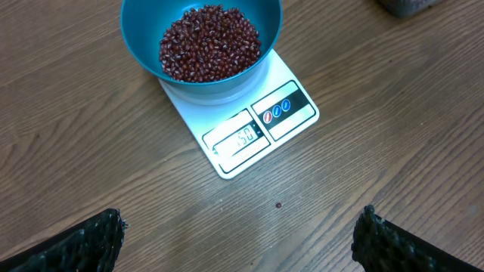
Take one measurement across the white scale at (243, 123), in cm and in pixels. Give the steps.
True size ≈ 15.1 cm
Opposite edges: (192, 132), (289, 69)
Size in pixels = √((289 − 192)² + (132 − 69)²) = 116 px
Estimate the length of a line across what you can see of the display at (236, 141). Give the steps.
True size ≈ 5.2 cm
Opposite edges: (218, 153), (254, 130)
Size in pixels = √((254 − 218)² + (153 − 130)²) = 43 px
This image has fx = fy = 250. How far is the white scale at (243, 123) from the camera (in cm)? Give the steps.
Distance = focal length × true size / size in pixels = 250 × 15.1 / 116 = 32.5 cm
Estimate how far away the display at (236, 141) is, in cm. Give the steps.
Distance = focal length × true size / size in pixels = 250 × 5.2 / 43 = 30.2 cm
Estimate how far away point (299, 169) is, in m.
0.313
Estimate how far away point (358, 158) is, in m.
0.317
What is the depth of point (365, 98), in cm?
33.9
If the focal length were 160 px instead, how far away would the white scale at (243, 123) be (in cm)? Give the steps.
Distance = focal length × true size / size in pixels = 160 × 15.1 / 116 = 20.8 cm
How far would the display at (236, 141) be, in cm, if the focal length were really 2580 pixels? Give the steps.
Distance = focal length × true size / size in pixels = 2580 × 5.2 / 43 = 312.0 cm
